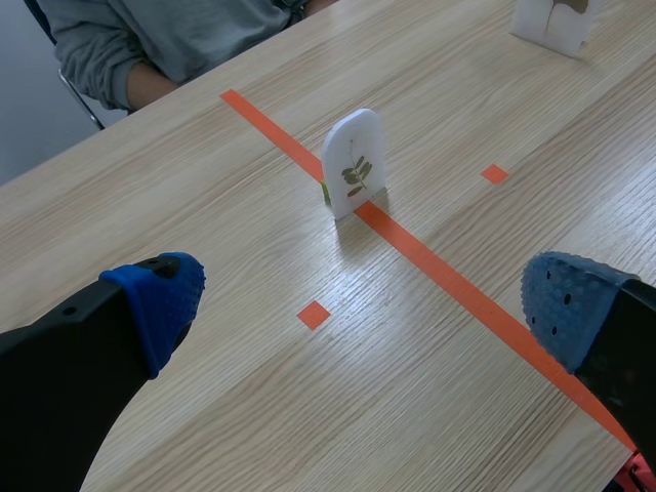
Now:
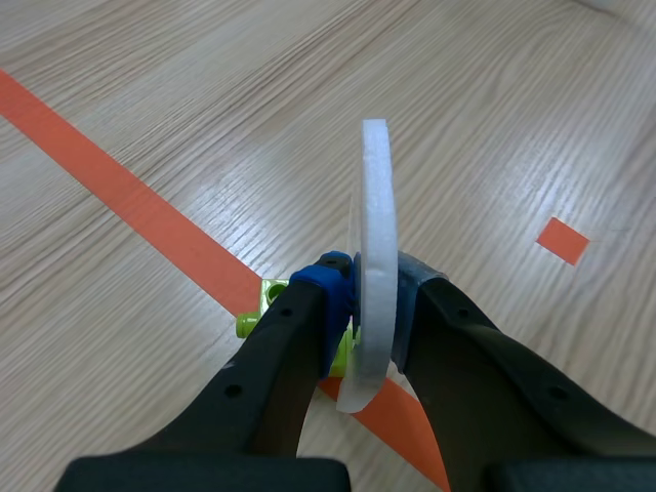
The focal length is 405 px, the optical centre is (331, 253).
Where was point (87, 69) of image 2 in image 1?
[278, 94]
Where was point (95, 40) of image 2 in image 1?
[282, 81]
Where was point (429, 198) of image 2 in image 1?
[432, 154]
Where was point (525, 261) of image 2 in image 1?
[474, 183]
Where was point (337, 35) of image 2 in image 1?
[402, 76]
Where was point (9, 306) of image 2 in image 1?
[242, 187]
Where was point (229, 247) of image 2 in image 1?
hidden
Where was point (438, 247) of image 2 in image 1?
[431, 174]
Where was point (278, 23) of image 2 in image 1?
[372, 70]
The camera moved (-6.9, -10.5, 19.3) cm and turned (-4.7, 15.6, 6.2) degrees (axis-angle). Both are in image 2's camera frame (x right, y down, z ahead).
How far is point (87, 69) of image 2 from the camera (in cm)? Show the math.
Same point in image 1: (278, 94)
Lens distortion: small
Without the rotation = (278, 94) rotated by (4.7, -15.6, -6.2) degrees = (132, 52)
Parallax in x = 132 - 87 = 45 px
Pixels from centre = 132 - 331 = -199 px
Depth = (focal length * move right - pixels from centre * move ahead) / parallax = (405 * (-6.9) - (-199) * 19.3) / 45 = (-2794.5 - (-3840.7)) / 45 = 1046.2 / 45 = 23.2 cm
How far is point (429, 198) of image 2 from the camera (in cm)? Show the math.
Same point in image 1: (432, 154)
Lens distortion: small
Without the rotation = (432, 154) rotated by (4.7, -15.6, -6.2) degrees = (308, 117)
Parallax in x = 308 - 429 = -121 px
Pixels from centre = 308 - 331 = -23 px
Depth = (focal length * move right - pixels from centre * move ahead) / parallax = (405 * (-6.9) - (-23) * 19.3) / (-121) = (-2794.5 - (-443.9)) / (-121) = -2350.6 / (-121) = 19.4 cm
